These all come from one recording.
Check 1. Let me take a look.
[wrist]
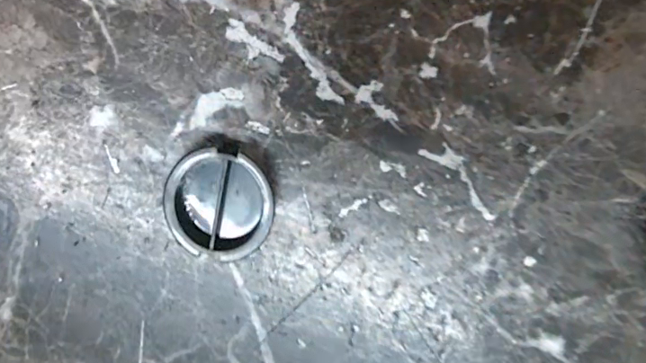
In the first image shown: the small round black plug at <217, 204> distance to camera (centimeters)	19.7
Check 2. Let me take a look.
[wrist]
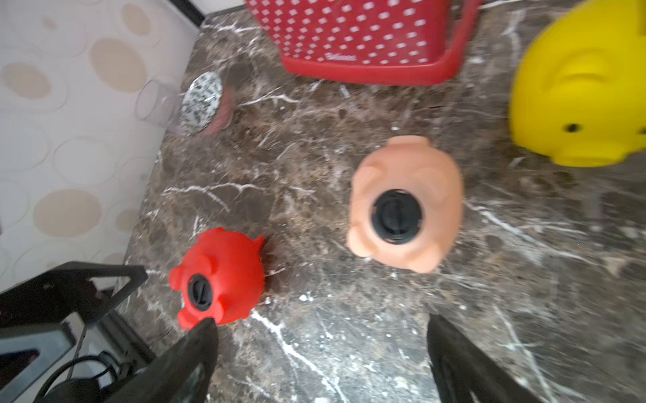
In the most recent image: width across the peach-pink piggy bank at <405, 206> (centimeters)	9.4
